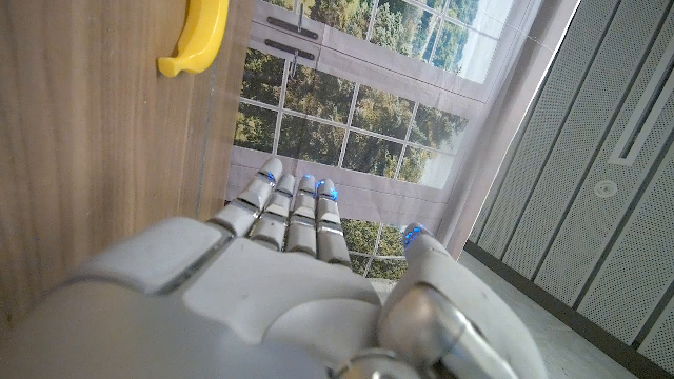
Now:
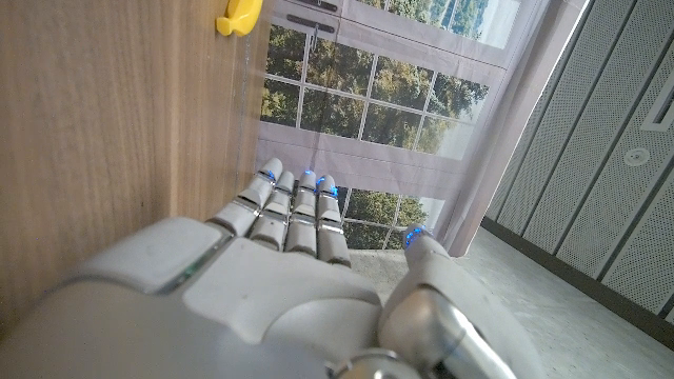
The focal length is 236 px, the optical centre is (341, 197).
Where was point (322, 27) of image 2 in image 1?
[302, 54]
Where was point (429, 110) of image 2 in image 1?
[410, 139]
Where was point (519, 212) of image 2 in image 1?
[498, 237]
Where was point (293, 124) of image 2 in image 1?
[269, 150]
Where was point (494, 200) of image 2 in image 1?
[475, 227]
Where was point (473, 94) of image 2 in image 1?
[453, 125]
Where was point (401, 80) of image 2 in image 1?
[383, 109]
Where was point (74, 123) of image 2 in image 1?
out of view
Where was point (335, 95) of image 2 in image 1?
[314, 122]
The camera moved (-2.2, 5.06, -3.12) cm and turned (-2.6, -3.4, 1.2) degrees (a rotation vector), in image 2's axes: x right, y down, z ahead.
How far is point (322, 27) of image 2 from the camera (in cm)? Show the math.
Match in image 1: (302, 54)
Lens distortion: small, but non-square pixels can throw off triangulation
Estimated depth: about 62.7 cm
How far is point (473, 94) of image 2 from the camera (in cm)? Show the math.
Match in image 1: (453, 125)
Lens distortion: small, but non-square pixels can throw off triangulation
Estimated depth: about 75.9 cm
